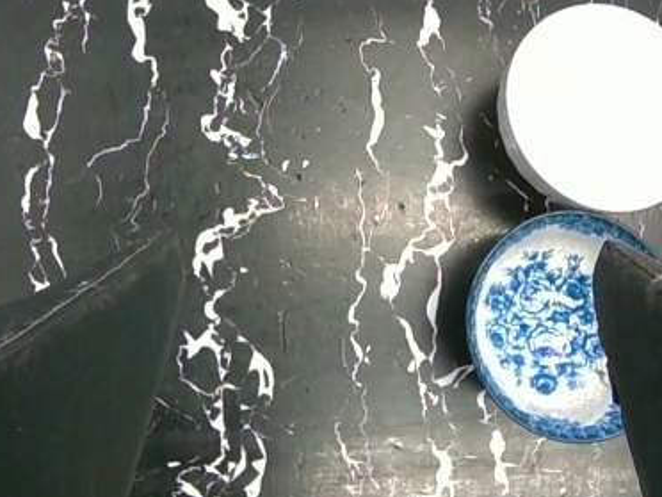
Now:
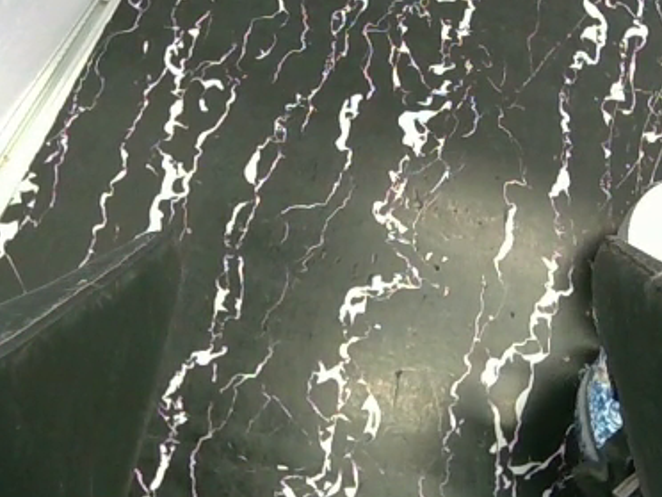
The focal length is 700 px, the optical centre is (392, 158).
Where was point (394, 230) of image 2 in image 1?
[234, 146]
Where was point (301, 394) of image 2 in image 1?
[173, 376]
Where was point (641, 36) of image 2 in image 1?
out of view
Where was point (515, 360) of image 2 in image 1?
[416, 260]
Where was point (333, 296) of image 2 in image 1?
[180, 250]
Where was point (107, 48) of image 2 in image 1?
out of view
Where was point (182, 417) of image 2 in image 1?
hidden
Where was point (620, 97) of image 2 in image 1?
out of view
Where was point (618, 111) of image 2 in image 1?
out of view
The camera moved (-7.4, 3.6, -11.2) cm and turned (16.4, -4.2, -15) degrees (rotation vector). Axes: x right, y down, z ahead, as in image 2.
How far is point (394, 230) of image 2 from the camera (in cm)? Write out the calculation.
In image 1: (234, 146)
Lens distortion: small
Without the rotation = (234, 146) rotated by (-16.4, 4.2, 15) degrees = (265, 312)
Parallax in x = 265 − 394 = -129 px
Pixels from centre = 265 − 392 = -127 px
Depth = (focal length × move right − pixels from centre × move ahead) / parallax = (700 × (-7.4) − (-127) × (-11.2)) / (-129) = (-5180 − 1422.4) / (-129) = -6602.4 / (-129) = 51.2 cm
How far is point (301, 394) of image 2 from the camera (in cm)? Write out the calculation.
In image 1: (173, 376)
Lens distortion: small
Without the rotation = (173, 376) rotated by (-16.4, 4.2, 15) degrees = (122, 544)
Parallax in x = 122 − 301 = -179 px
Pixels from centre = 122 − 392 = -270 px
Depth = (focal length × move right − pixels from centre × move ahead) / parallax = (700 × (-7.4) − (-270) × (-11.2)) / (-179) = (-5180 − 3024) / (-179) = -8204 / (-179) = 45.8 cm
